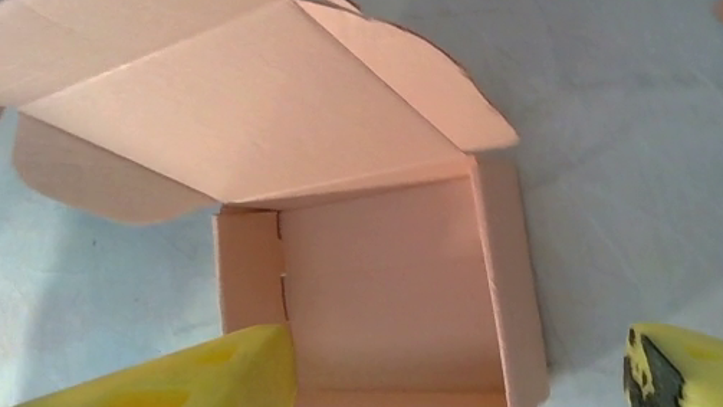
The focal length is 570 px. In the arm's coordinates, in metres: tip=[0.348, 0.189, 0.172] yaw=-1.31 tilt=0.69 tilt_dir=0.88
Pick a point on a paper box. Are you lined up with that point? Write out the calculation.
Paper box: at (181, 74)
Spot straight below the gripper: (618, 253)
Offset right in the picture ≈ -0.114 m
Offset up in the picture ≈ 0.066 m
Picture right, in the arm's axes = (cos(yaw), sin(yaw)) = (cos(-1.31), sin(-1.31)) = (0.258, -0.966)
Picture up, in the arm's axes = (-sin(yaw), cos(yaw)) = (0.966, 0.258)
Move = offset right × picture right + offset up × picture up = -0.114 × (0.258, -0.966) + 0.066 × (0.966, 0.258) = (0.034, 0.127) m
New position = tip + move = (0.348, 0.189) + (0.034, 0.127) = (0.382, 0.316) m
Length of the move = √(0.034² + 0.127²) = 0.131 m
Lined up (within 0.02 m)? 0.131 ≥ 0.02, so no
